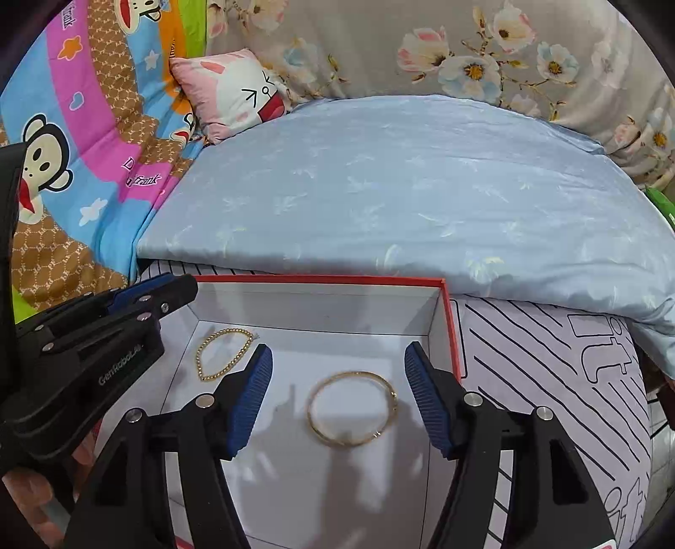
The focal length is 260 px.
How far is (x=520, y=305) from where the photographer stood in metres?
0.204

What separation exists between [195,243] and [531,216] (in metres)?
0.412

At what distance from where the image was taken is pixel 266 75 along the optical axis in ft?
2.215

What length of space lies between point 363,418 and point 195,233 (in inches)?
11.16

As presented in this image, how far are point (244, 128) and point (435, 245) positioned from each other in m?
0.724

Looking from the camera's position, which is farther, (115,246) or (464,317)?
(115,246)

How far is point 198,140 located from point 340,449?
0.788 meters

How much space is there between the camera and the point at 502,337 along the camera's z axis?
187mm

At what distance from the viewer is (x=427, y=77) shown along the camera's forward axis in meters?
0.636

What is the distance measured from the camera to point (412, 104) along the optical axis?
654 millimetres

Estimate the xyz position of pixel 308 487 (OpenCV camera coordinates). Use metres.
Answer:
(-0.020, 0.132, 0.131)

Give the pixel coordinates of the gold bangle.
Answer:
(352, 409)

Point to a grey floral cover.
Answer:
[464, 55]

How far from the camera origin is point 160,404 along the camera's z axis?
6.79 inches

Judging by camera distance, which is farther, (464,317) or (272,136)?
(272,136)

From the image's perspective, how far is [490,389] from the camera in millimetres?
160

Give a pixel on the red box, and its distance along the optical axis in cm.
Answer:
(448, 325), 14.0 cm

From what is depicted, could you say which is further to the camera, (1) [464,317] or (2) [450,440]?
(1) [464,317]

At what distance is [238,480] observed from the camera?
13.5cm

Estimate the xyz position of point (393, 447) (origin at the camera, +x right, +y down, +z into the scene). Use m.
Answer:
(0.036, 0.108, 0.146)
